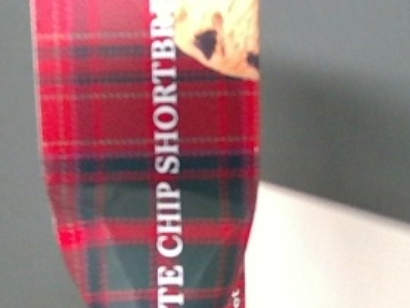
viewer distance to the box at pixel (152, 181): 10.1 cm
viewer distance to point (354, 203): 38.1 cm
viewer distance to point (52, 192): 10.3 cm
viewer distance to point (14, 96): 39.5 cm
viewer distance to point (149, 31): 10.0 cm
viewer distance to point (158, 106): 10.1 cm
